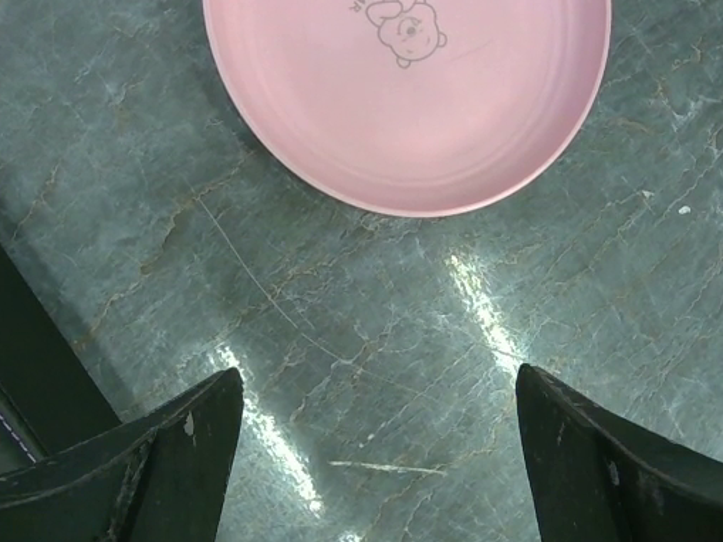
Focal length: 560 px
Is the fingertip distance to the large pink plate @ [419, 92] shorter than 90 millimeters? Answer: no
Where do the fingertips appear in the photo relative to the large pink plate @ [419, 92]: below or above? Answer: below
